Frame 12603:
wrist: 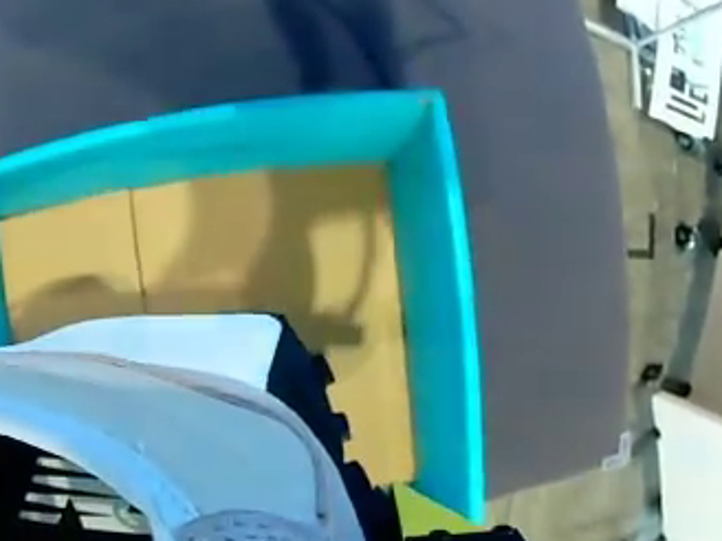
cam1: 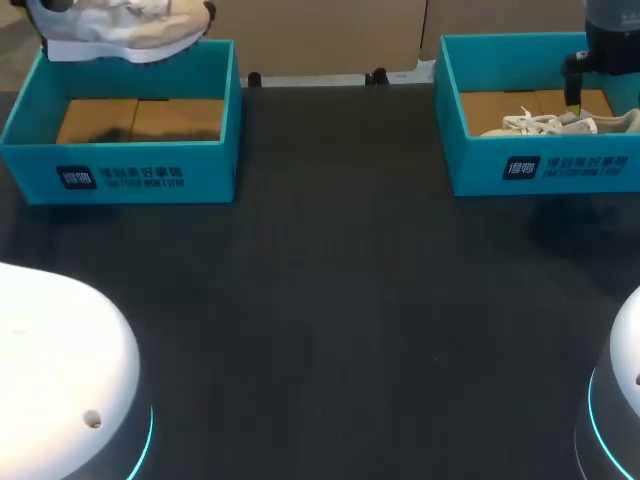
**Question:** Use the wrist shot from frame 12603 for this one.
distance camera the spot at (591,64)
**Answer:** ~0.407 metres

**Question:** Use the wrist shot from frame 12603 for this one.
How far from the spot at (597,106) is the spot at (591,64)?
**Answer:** ~0.047 metres

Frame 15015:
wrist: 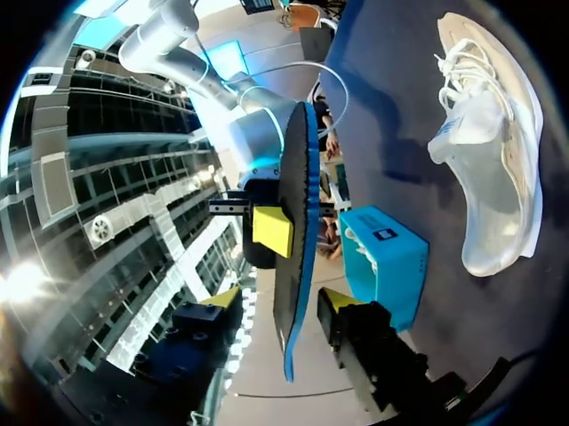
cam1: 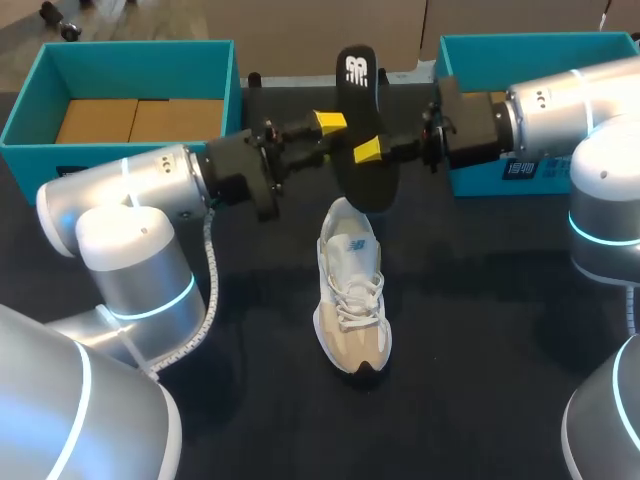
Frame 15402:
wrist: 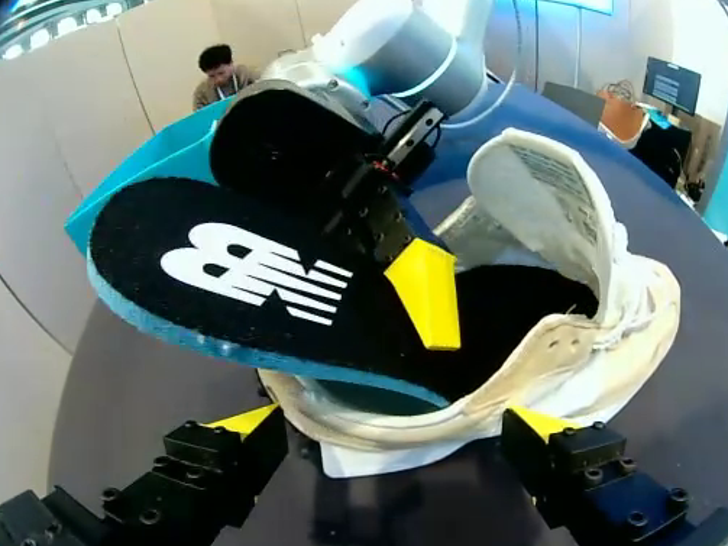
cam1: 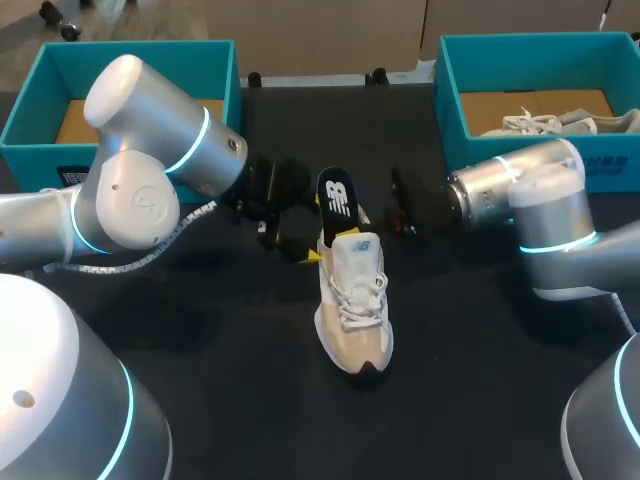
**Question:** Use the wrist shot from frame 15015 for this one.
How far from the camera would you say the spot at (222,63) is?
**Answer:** ~1.247 metres

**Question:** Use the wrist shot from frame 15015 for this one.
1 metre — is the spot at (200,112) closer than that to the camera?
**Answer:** no

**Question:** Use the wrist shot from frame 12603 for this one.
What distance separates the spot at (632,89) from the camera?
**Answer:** ~1.259 metres

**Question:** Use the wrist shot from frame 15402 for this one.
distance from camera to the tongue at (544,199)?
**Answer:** ~0.099 metres

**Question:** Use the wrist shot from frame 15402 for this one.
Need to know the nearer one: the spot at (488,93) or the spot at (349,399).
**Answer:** the spot at (349,399)

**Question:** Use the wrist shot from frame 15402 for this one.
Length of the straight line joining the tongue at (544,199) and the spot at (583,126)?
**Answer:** ~0.608 metres

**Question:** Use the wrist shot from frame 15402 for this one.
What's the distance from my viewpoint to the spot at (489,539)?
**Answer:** ~0.113 metres

